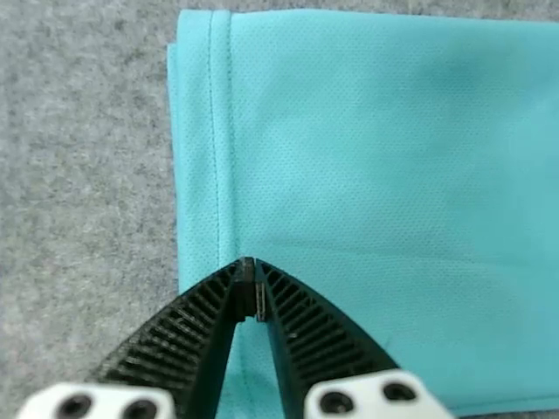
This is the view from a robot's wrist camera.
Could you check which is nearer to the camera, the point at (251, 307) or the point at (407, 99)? The point at (251, 307)
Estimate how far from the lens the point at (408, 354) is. 14.3 cm
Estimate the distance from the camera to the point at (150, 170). 15.3 cm
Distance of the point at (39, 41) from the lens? 15.7 cm
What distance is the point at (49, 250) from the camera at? 15.0 cm
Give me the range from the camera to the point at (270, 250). 14.4 cm
